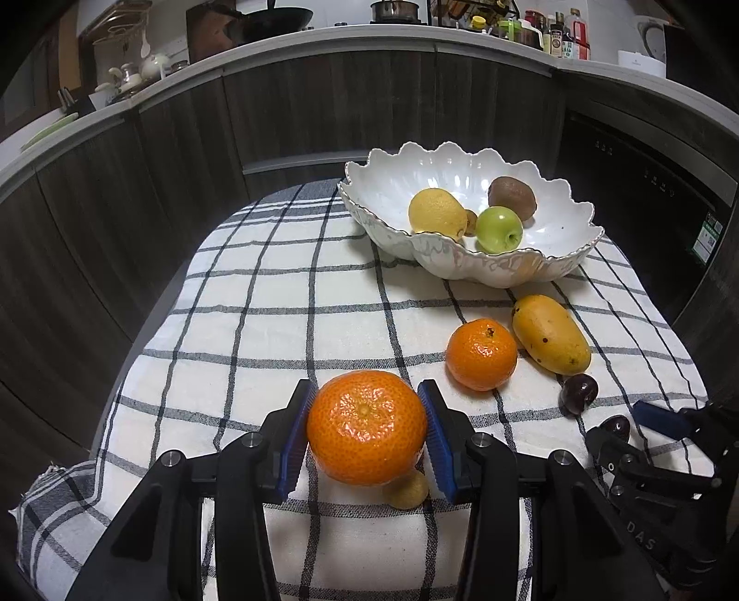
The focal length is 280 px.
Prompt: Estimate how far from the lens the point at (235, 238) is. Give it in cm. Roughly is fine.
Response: 32 centimeters

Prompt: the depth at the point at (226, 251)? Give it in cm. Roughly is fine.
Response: 30 centimeters

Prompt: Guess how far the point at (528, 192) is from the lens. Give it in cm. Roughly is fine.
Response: 27 centimeters

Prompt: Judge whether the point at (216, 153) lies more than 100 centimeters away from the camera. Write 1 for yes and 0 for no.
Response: 0

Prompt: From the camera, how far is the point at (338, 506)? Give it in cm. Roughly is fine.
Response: 12 centimeters

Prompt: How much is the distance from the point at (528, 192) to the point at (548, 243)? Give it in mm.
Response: 66 millimeters

